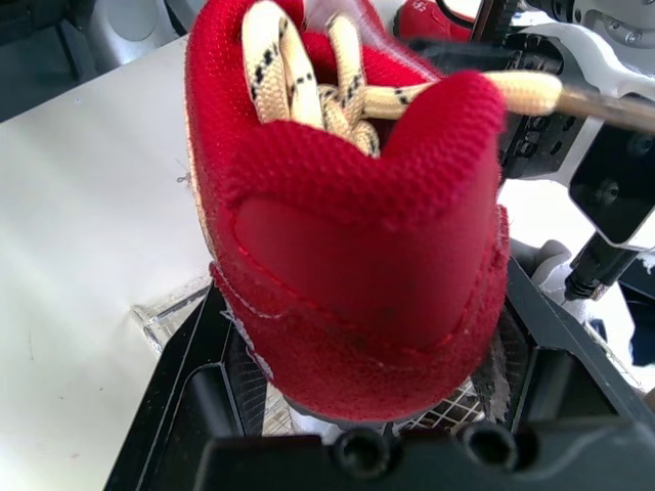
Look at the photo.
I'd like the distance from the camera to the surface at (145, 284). 0.308 m.
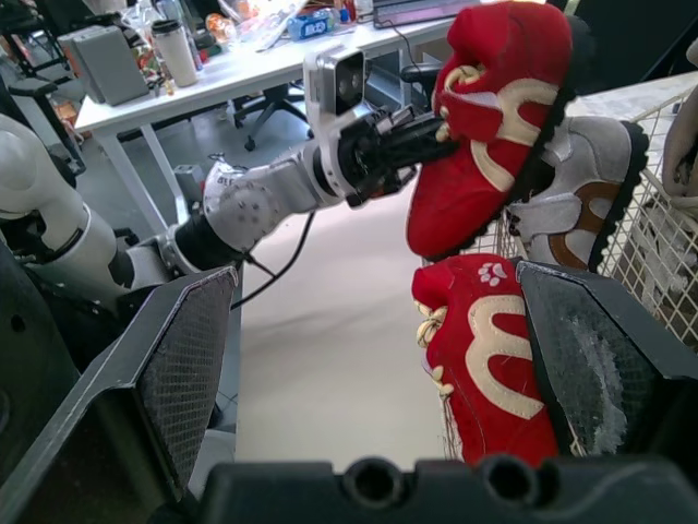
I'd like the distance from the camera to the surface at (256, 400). 0.399 m.
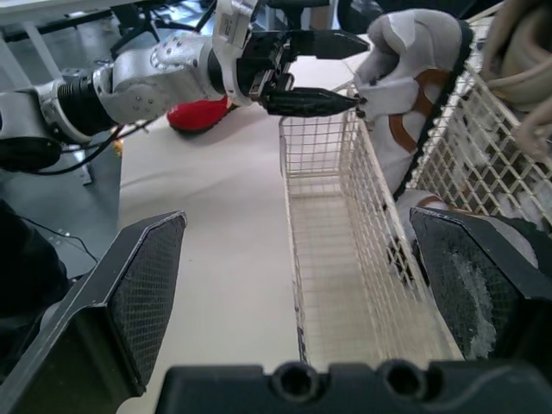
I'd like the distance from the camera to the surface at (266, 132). 0.488 m.
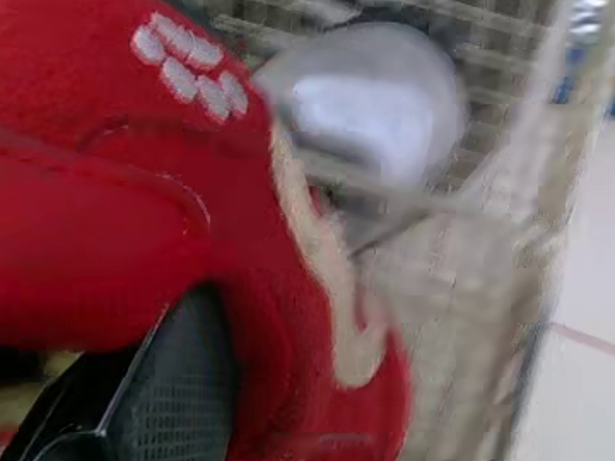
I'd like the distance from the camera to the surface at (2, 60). 0.079 m.
